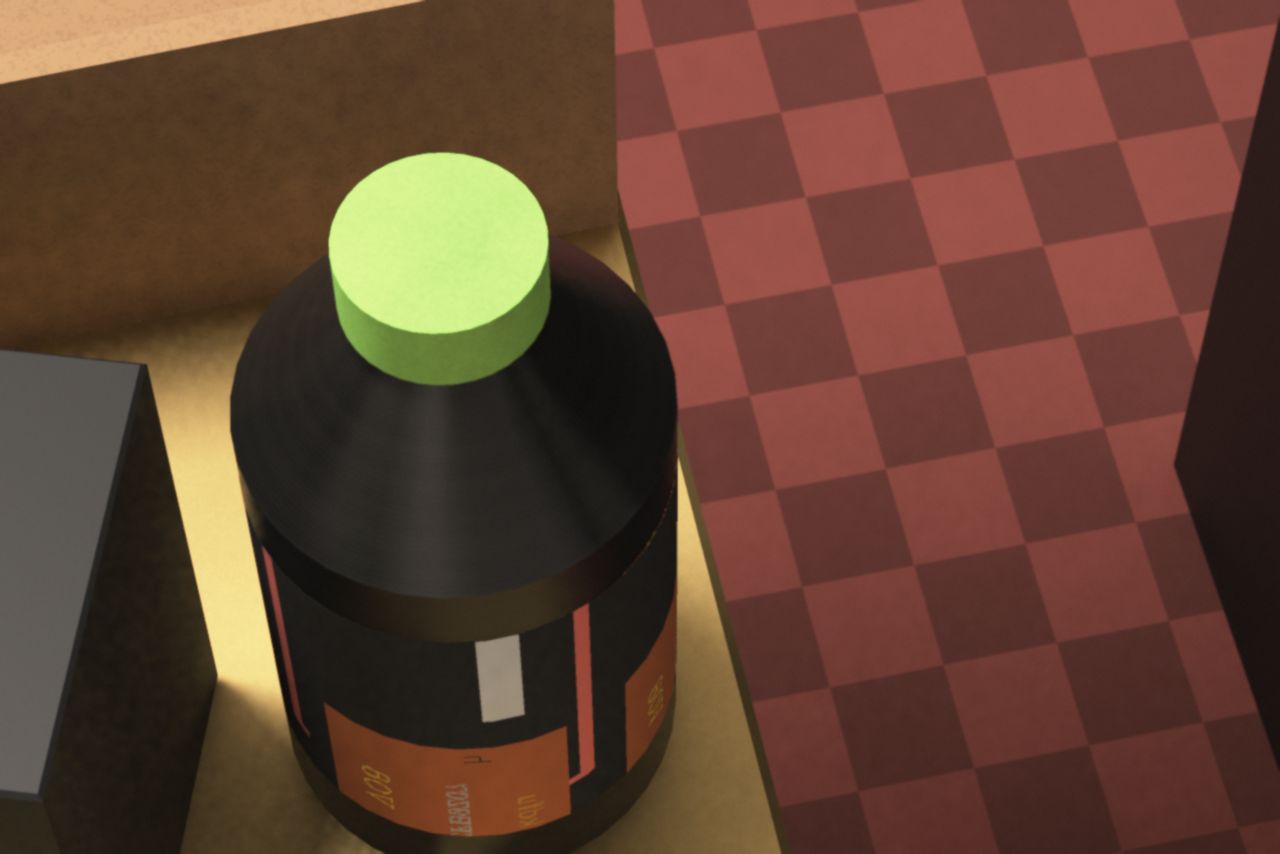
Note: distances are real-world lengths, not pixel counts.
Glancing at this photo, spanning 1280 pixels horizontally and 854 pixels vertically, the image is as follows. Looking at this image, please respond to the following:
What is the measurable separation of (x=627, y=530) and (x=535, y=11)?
0.119 meters

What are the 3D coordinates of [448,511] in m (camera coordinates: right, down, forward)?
(-0.027, 0.012, 0.502)

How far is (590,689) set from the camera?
0.544 metres

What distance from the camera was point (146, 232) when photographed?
622 mm

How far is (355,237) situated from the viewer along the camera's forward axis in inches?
19.25

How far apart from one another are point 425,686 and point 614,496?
45mm

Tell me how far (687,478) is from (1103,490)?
1.053 meters

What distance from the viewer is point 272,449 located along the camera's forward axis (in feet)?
1.680

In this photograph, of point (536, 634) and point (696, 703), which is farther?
point (696, 703)

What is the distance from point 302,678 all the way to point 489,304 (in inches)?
3.71

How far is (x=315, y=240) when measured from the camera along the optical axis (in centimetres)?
63.6

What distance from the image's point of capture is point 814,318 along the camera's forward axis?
171.0 centimetres

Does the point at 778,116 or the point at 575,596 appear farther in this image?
the point at 778,116

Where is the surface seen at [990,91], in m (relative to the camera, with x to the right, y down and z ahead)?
(0.175, -0.167, 1.780)

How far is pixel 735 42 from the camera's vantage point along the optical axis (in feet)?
5.897

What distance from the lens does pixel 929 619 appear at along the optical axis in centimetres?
162.4

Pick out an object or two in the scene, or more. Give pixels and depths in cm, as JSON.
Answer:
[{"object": "bottle", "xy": [464, 519], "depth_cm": 50.2}]

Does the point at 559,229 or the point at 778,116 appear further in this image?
the point at 778,116
